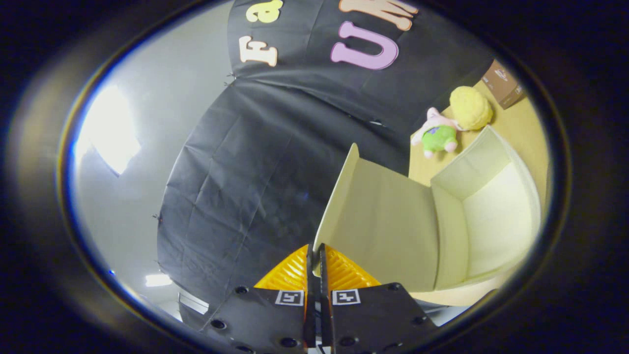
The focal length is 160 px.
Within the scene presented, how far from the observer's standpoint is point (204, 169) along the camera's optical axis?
0.765 m

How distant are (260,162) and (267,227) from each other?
15.77 inches

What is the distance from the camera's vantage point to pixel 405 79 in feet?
1.872

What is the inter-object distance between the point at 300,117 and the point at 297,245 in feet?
2.849

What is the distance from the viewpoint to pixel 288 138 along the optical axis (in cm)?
89.7

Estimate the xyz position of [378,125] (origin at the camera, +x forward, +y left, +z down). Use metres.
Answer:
(0.963, -0.398, -0.446)

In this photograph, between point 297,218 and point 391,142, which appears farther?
point 391,142

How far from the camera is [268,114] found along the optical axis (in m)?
0.910

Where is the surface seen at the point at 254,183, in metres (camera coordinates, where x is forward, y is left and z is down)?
(0.804, 0.338, -0.001)

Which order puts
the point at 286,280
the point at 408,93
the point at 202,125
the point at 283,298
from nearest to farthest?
the point at 283,298, the point at 286,280, the point at 408,93, the point at 202,125

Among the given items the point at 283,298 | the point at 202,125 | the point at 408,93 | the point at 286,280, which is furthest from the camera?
the point at 202,125

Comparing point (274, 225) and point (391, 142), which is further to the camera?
point (391, 142)

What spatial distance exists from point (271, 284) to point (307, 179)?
2.608 feet

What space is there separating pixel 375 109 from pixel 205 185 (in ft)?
3.722

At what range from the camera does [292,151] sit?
34.87 inches

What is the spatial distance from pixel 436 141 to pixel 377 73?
54.0cm

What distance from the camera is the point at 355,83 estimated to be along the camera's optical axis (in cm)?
74.8

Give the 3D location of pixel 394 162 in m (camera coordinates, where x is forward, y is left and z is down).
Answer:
(1.027, -0.526, -0.162)

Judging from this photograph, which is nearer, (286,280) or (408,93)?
(286,280)

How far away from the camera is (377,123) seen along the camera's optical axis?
954 millimetres

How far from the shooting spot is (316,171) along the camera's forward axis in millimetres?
885

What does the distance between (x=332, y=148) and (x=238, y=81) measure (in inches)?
39.97

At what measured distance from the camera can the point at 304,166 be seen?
2.884 feet
